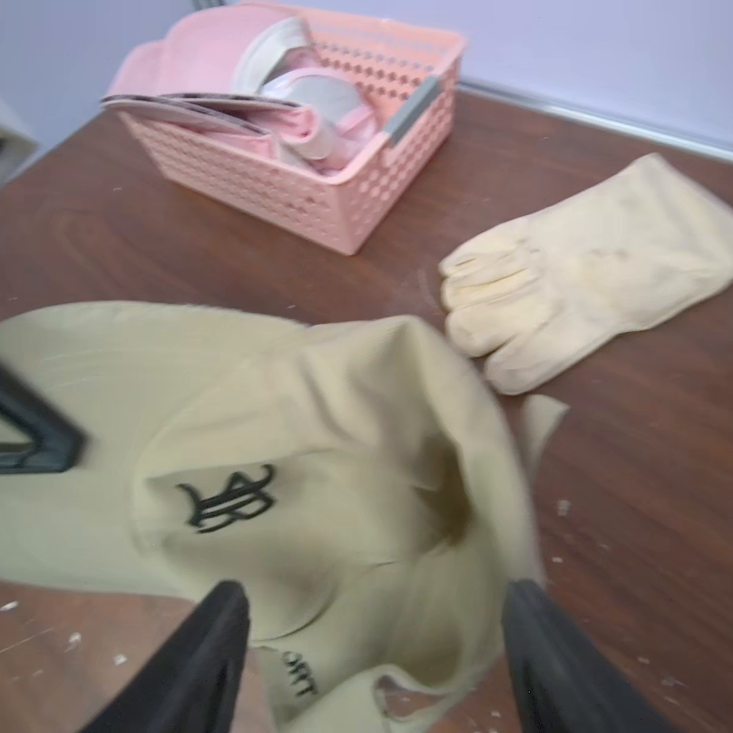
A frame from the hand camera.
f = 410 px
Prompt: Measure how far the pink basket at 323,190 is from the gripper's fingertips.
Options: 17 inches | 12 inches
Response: 12 inches

